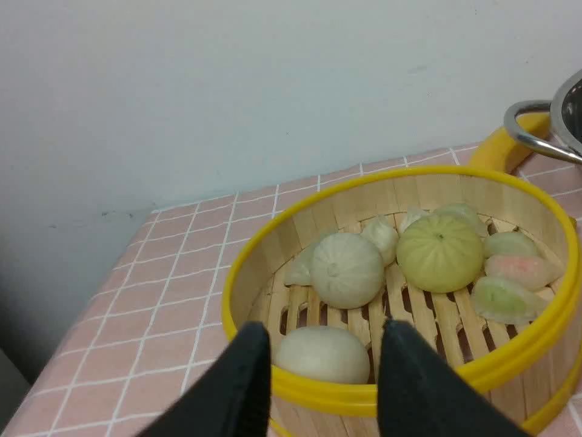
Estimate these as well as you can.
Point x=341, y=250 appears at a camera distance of 13.6 inches.
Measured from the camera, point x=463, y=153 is 21.5 inches away.
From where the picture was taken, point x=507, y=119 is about 15.8 inches away.
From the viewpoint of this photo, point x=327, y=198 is 16.7 inches away.
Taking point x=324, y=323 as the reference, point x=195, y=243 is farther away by 7.0 inches.
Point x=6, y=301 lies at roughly 29.6 inches from the camera.
